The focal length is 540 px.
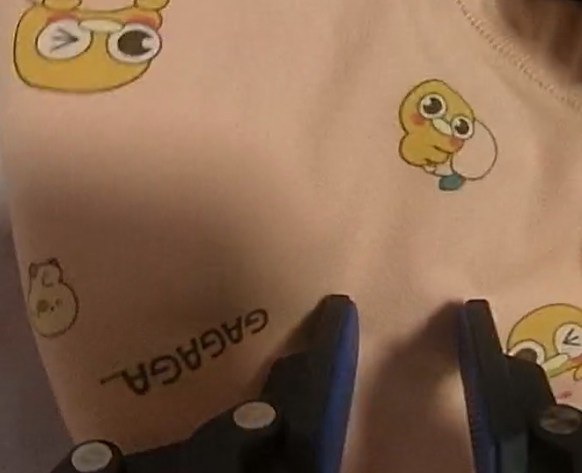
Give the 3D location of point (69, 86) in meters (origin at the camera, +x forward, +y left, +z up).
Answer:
(0.106, 0.048, 0.030)

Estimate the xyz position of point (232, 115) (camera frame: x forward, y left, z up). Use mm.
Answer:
(116, 13, 25)

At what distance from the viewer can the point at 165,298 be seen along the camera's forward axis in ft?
0.355

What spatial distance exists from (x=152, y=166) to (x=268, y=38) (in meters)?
0.042

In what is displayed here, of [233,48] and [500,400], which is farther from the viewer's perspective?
[233,48]

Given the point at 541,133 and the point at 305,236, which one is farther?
the point at 541,133

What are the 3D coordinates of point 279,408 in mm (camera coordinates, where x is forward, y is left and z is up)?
(89, 3, -28)

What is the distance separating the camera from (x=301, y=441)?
0.266 ft

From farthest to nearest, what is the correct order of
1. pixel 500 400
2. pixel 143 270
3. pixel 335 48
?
pixel 335 48 > pixel 143 270 > pixel 500 400

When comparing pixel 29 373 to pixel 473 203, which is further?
pixel 473 203

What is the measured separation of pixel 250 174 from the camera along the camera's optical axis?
0.115 metres

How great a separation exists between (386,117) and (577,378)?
8.9 cm

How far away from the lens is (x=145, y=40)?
0.113m

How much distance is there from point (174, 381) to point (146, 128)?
51 millimetres

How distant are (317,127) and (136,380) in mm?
68

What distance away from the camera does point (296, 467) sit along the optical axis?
78mm

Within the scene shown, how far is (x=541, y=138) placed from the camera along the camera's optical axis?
5.75 inches

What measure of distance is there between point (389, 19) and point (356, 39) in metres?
0.013

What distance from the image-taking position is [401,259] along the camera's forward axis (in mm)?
129

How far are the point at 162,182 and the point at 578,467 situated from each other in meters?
0.090

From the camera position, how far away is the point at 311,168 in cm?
12.2

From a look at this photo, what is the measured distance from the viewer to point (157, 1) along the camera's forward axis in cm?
11.6

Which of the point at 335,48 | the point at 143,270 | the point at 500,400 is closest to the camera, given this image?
the point at 500,400
